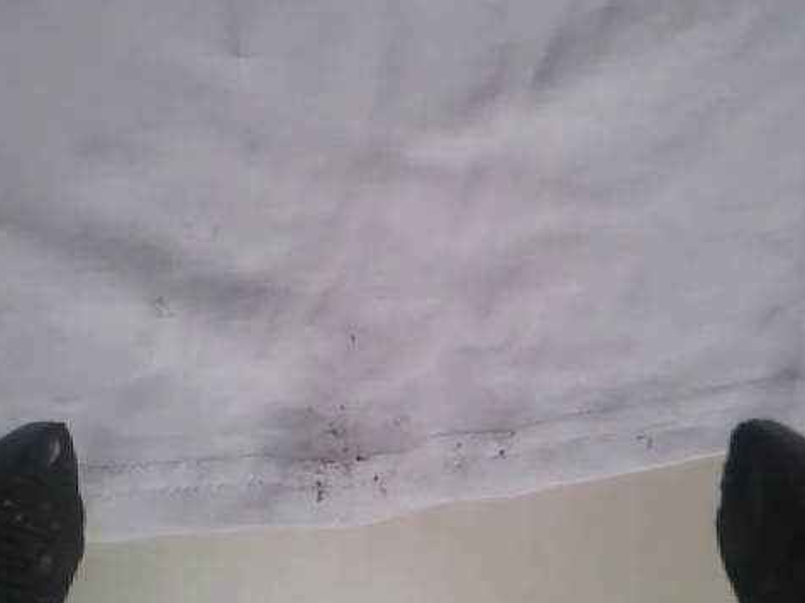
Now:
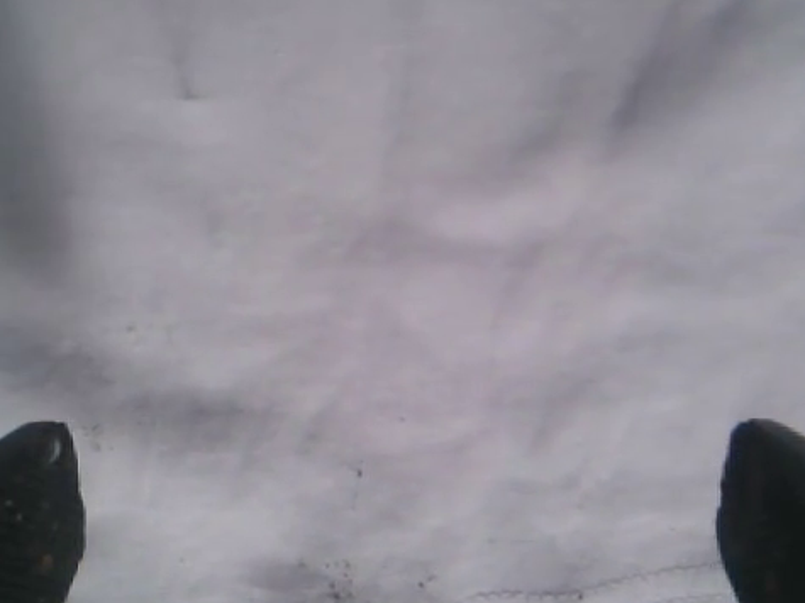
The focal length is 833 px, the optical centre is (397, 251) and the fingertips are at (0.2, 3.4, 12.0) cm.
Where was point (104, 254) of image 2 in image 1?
[170, 170]
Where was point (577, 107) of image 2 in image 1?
[509, 69]
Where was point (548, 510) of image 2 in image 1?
[488, 368]
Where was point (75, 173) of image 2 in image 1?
[152, 109]
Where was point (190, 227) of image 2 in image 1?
[234, 151]
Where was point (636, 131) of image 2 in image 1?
[550, 88]
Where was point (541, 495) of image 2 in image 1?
[483, 356]
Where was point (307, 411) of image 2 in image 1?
[315, 290]
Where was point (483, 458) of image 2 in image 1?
[442, 328]
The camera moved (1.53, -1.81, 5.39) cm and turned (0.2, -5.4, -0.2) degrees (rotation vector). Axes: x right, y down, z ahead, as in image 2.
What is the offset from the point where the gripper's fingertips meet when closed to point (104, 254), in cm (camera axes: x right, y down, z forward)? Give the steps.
In image 1: (170, 170)
Lens distortion: small
Without the rotation = (170, 170) rotated by (-0.2, 5.4, 0.2) degrees = (253, 174)
Shift in x = 253 − 104 = 149 px
Pixels from centre = 253 − 397 = -144 px
Depth = (focal length × move right − pixels from centre × move ahead) / shift = (833 × 1.53 − (-144) × 5.39) / 149 = (1274.49 − (-776.16)) / 149 = 2050.65 / 149 = 13.8 cm
Right of the camera = (x − centre x) × depth / focal length = (104 − 397) × 13.8 / 833 = -4.9 cm
Down from the camera = (y − centre y) × depth / focal length = (254 − 251) × 13.8 / 833 = 0.0 cm
From the fingertips = (right, down, depth) − fingertips = (-4.9, 0.0, 13.8) − (0.2, 3.4, 12.0) = (-5.1, -3.4, 1.8) cm
Is that point where the fingertips would close? no
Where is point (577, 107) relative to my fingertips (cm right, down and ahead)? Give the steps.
In image 1: (509, 69)
Lens distortion: small
Without the rotation = (509, 69) rotated by (-0.2, 5.4, 0.2) degrees = (591, 69)
Shift in y = 69 − 107 = -38 px
Pixels from centre = 69 − 251 = -182 px
Depth = (focal length × move down − pixels from centre × move ahead) / shift = (833 × (-1.81) − (-182) × 5.39) / (-38) = (-1507.73 − (-980.98)) / (-38) = -526.75 / (-38) = 13.9 cm
Right of the camera = (x − centre x) × depth / focal length = (577 − 397) × 13.9 / 833 = 3.0 cm
Down from the camera = (y − centre y) × depth / focal length = (107 − 251) × 13.9 / 833 = -2.4 cm
From the fingertips = (right, down, depth) − fingertips = (3.0, -2.4, 13.9) − (0.2, 3.4, 12.0) = (2.8, -5.8, 1.9) cm
Is that point where the fingertips would close? no
